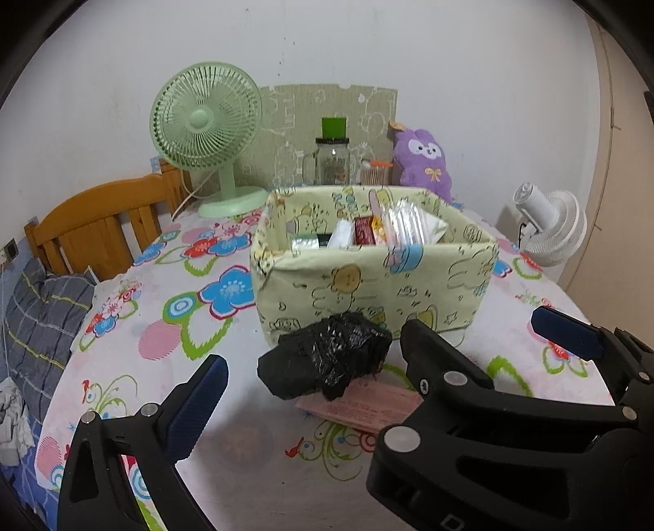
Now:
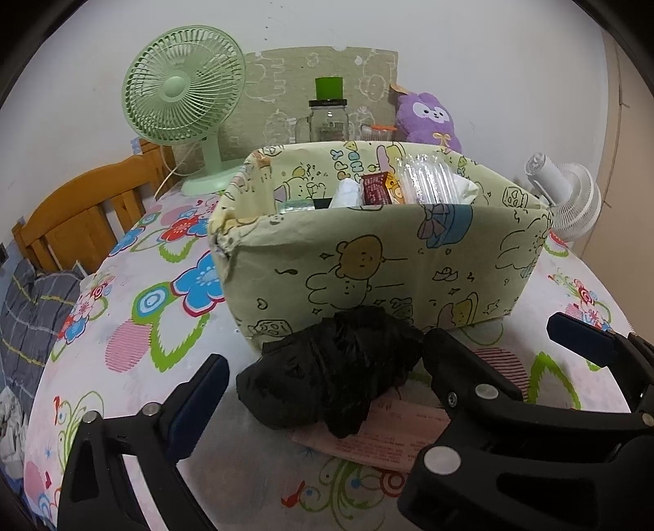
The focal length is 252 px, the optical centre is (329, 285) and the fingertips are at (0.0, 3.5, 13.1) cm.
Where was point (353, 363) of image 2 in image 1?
[339, 351]
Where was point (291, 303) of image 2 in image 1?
[301, 307]
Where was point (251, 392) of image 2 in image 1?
[268, 371]
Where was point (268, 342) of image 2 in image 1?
[283, 334]
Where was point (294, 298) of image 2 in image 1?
[303, 304]
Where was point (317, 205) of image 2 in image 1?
[320, 239]
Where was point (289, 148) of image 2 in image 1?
[299, 190]
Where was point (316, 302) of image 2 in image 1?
[317, 307]
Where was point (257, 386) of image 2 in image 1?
[273, 366]
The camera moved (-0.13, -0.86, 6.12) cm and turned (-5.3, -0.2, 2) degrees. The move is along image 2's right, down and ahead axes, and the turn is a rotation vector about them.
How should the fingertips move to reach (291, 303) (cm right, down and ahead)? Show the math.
Match in image 1: (301, 307)
Lens distortion: small
Without the rotation = (301, 307) rotated by (5.3, 0.2, -2) degrees = (302, 285)
Shift in y = 285 - 303 = -18 px
Pixels from centre = 285 - 285 = 0 px
Depth = (focal length · move down - pixels from centre · move ahead) / shift = (252 · (-0.86) - 0 · 6.12) / (-18) = (-216.72 - 0) / (-18) = -216.72 / (-18) = 12.0 cm
Right of the camera = (x - centre x) · depth / focal length = (291 - 329) · 12.0 / 252 = -1.8 cm
Down from the camera = (y - centre y) · depth / focal length = (303 - 285) · 12.0 / 252 = 0.9 cm
Offset = (right, down, depth) - fingertips = (-1.8, 0.9, 12.0) - (0.0, 3.5, 13.1) = (-1.8, -2.6, -1.1) cm
Is that point where the fingertips would close? no
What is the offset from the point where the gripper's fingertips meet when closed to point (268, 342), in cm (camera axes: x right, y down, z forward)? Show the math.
Match in image 1: (283, 334)
Lens distortion: small
Without the rotation = (283, 334) rotated by (5.3, 0.2, -2) degrees = (286, 312)
Shift in y = 312 - 342 = -30 px
Pixels from centre = 312 - 285 = 27 px
Depth = (focal length · move down - pixels from centre · move ahead) / shift = (252 · (-0.86) - 27 · 6.12) / (-30) = (-216.72 - 165.24) / (-30) = -381.96 / (-30) = 12.7 cm
Right of the camera ≈ -3.2 cm
Down from the camera ≈ 3.0 cm
Offset = (right, down, depth) - fingertips = (-3.2, 3.0, 12.7) - (0.0, 3.5, 13.1) = (-3.2, -0.5, -0.4) cm
Is that point where the fingertips would close? maybe
